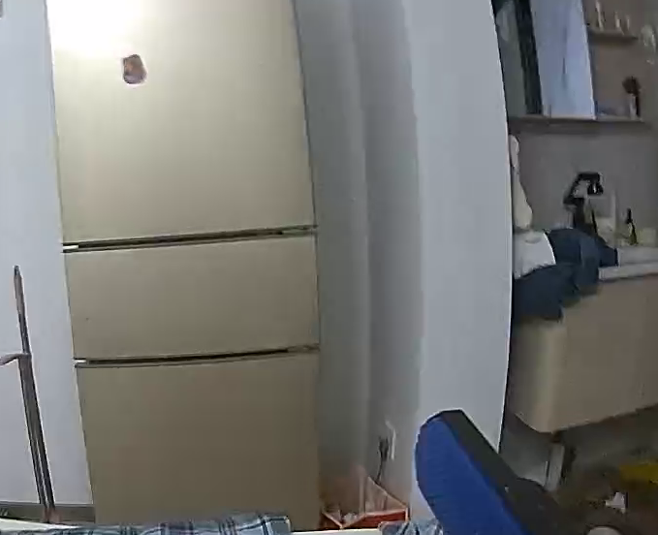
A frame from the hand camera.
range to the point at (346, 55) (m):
1.69
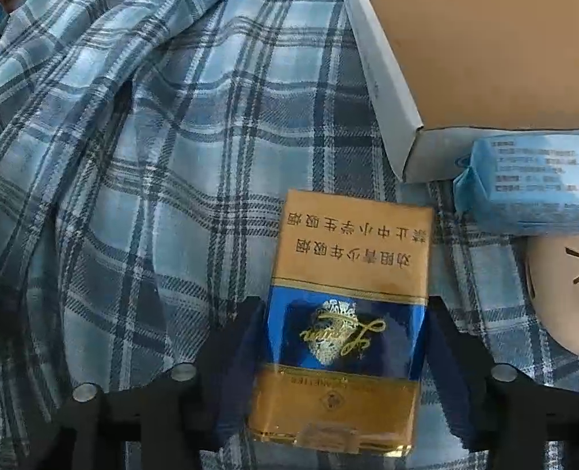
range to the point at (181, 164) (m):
0.14
